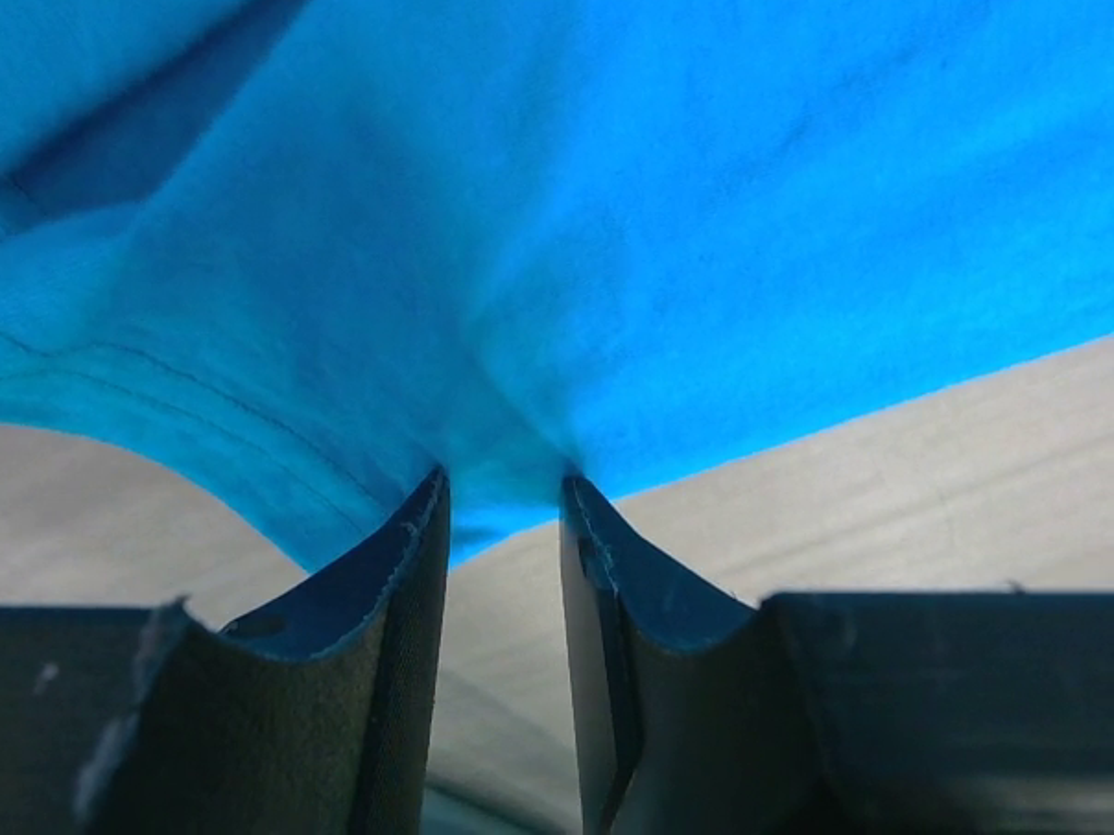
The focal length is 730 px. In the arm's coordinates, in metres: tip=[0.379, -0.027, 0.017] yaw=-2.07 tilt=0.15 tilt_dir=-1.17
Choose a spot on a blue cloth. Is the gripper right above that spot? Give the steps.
Blue cloth: at (305, 227)
Spot straight below the gripper: (507, 466)
Offset right in the picture ≈ -0.031 m
Offset up in the picture ≈ 0.056 m
Picture right, in the arm's axes = (cos(yaw), sin(yaw)) = (cos(-2.07), sin(-2.07)) = (-0.479, -0.878)
Picture up, in the arm's axes = (-sin(yaw), cos(yaw)) = (0.878, -0.479)
Move = offset right × picture right + offset up × picture up = -0.031 × (-0.479, -0.878) + 0.056 × (0.878, -0.479) = (0.064, 0.000) m
Goal = tip + move = (0.379, -0.027) + (0.064, 0.000) = (0.443, -0.027) m
Length of the move = √(0.064² + 0.000²) = 0.064 m
Lined up (within 0.02 m)? 0.064 ≥ 0.02, so no
